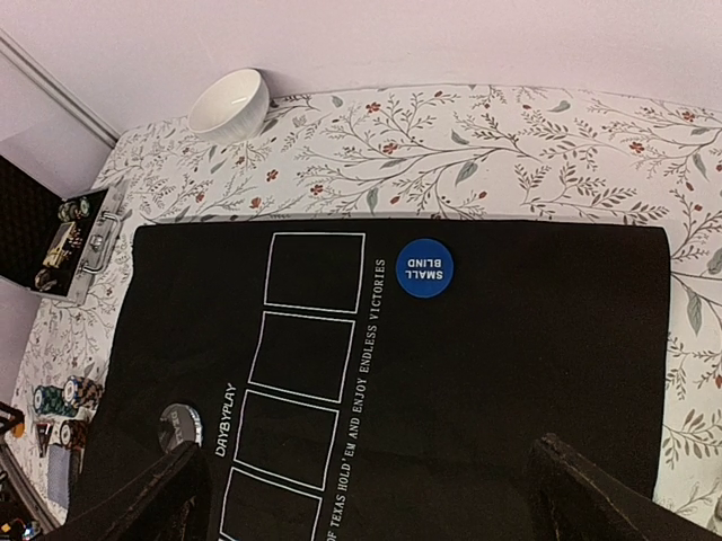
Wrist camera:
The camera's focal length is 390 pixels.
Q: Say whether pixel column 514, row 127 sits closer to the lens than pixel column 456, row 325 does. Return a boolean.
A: False
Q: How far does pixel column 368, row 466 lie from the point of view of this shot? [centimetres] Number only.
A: 27.3
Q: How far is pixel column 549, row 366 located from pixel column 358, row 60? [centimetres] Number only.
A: 38.3
